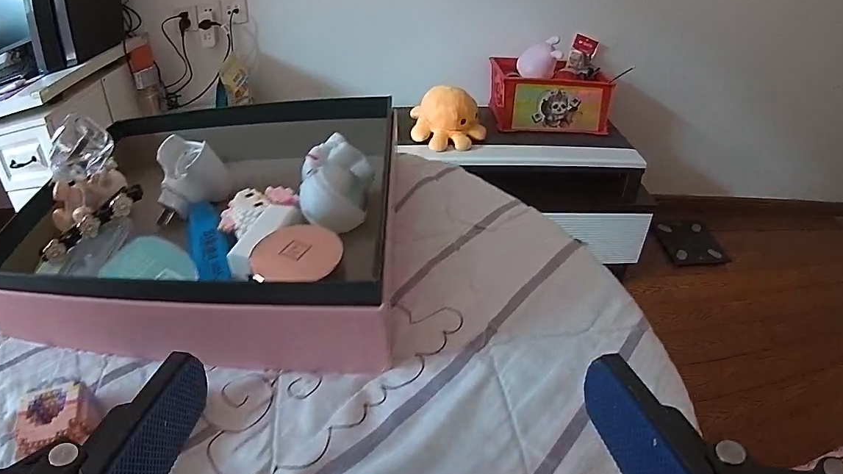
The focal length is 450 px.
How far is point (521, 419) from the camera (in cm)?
18.3
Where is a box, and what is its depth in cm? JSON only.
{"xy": [328, 325], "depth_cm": 19.3}
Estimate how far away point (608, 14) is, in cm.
115.8
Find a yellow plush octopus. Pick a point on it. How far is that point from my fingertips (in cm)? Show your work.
Where the fingertips would meet: at (395, 354), depth ~ 12.9 cm
Yellow plush octopus: at (447, 112), depth ~ 107.6 cm
Ahead = object depth - fingertip depth = 107.6 - 12.9 = 94.7 cm
Right of the fingertips ~ 13.3 cm
Down from the fingertips ~ -32.2 cm
Straight-line distance = sqrt(ahead**2 + right**2 + down**2) = sqrt(94.7**2 + 13.3**2 + (-32.2)**2) = 100.9 cm
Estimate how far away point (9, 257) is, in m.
0.236
